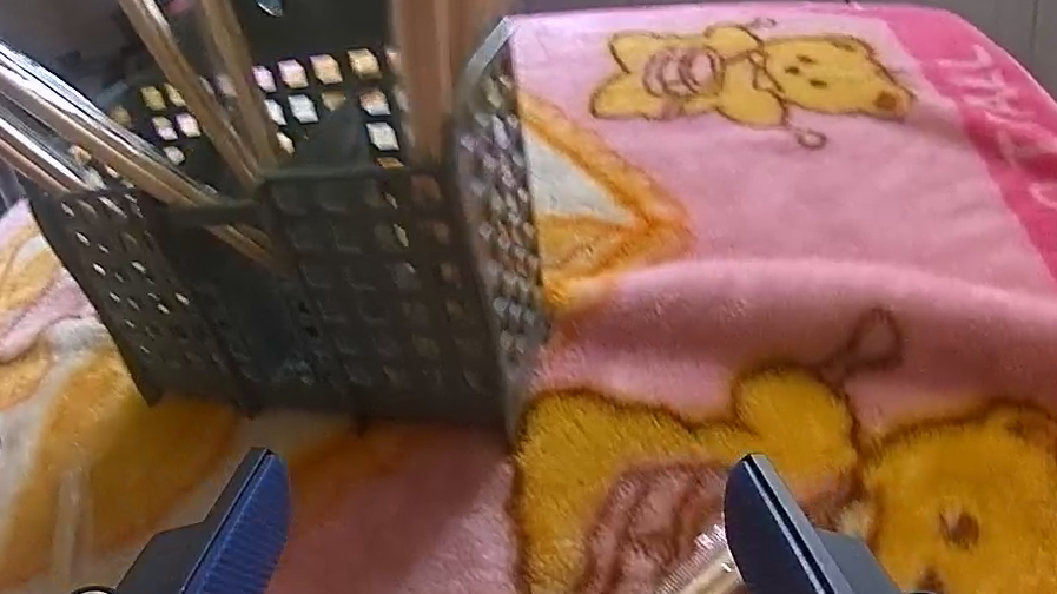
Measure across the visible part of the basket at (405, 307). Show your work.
Physical size ~ 13.6 cm
Opposite edges: (288, 407), (290, 50)
Size in pixels = sqrt((290 - 288)**2 + (407 - 50)**2) = 357 px
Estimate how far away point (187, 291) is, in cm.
23.7
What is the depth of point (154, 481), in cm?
25.1
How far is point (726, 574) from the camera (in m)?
0.183
